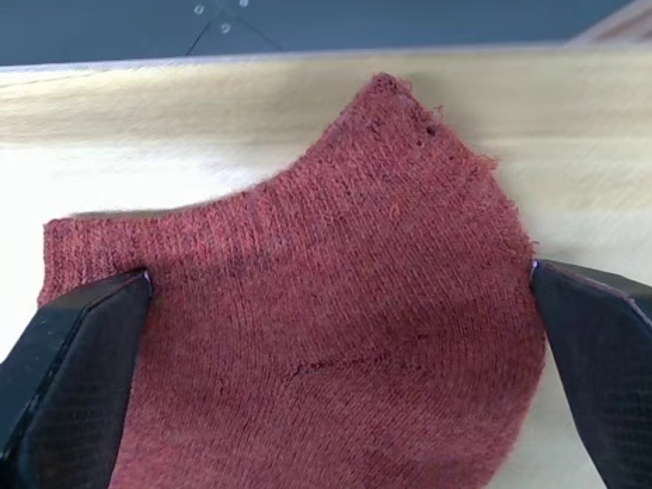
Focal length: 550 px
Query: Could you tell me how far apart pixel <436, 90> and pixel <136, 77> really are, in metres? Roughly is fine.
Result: Best guess: 0.06 m.
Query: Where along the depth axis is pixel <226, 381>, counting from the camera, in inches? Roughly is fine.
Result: About 4 in.
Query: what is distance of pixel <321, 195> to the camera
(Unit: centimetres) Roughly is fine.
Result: 10 cm from the camera.
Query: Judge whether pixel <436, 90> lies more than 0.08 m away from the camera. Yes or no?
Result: Yes
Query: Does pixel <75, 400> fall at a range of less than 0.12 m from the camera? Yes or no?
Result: Yes
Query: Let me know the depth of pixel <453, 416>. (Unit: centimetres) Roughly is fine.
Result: Roughly 10 cm from the viewpoint.
